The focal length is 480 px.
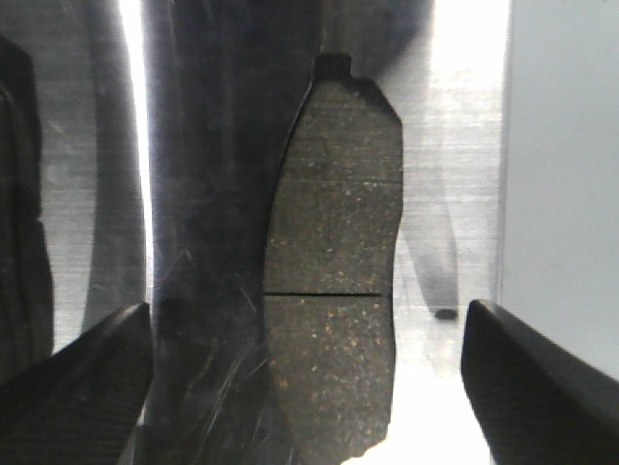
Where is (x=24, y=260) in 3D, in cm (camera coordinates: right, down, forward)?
(-7.9, 1.2, 13.3)

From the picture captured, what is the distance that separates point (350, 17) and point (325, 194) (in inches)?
1.90

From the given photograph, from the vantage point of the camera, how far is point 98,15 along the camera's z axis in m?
0.13

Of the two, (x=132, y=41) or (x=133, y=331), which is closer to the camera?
(x=133, y=331)

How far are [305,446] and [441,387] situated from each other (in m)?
0.04

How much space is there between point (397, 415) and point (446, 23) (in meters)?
0.11

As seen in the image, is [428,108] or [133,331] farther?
[428,108]

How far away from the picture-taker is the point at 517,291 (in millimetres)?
145

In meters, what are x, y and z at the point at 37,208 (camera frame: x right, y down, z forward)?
(-0.076, -0.002, 0.135)

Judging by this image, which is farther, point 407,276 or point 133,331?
point 407,276

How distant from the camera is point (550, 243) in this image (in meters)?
0.14

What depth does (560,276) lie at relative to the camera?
0.14m

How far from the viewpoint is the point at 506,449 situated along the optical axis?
9.3 cm

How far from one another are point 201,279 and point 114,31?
7.3cm

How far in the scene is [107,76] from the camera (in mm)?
135

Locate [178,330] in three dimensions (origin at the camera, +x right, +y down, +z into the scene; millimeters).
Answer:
(-39, 34, 144)

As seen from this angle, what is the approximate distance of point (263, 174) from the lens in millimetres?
136

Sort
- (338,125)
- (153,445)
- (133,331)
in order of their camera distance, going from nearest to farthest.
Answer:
(133,331) < (338,125) < (153,445)

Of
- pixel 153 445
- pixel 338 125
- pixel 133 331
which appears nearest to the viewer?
pixel 133 331

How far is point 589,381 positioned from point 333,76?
0.09 metres

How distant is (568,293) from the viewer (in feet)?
0.48

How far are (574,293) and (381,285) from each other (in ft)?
0.20

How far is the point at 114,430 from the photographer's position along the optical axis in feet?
0.31
